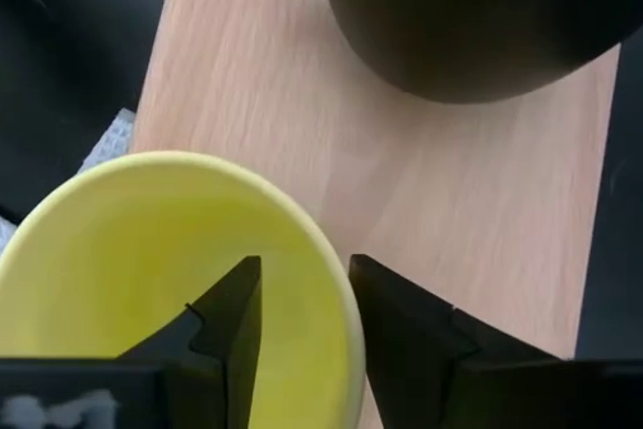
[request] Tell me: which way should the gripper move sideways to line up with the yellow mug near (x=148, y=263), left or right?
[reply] Left
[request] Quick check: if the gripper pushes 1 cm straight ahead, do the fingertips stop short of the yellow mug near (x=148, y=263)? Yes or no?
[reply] Yes
